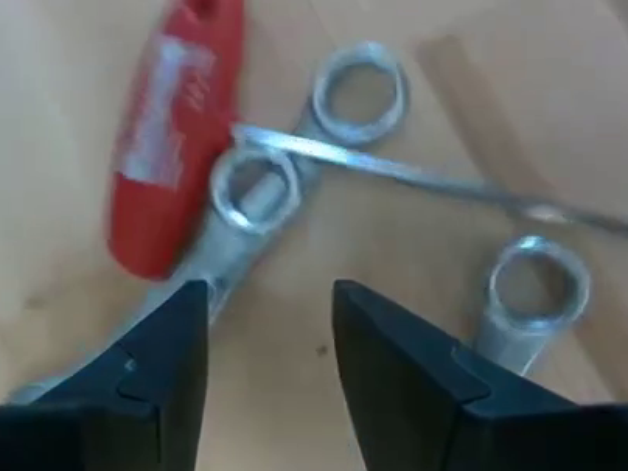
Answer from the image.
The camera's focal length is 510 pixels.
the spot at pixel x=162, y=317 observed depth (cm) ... 8.2
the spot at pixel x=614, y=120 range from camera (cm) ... 12.0
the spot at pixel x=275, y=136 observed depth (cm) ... 12.1
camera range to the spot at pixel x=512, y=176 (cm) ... 12.1
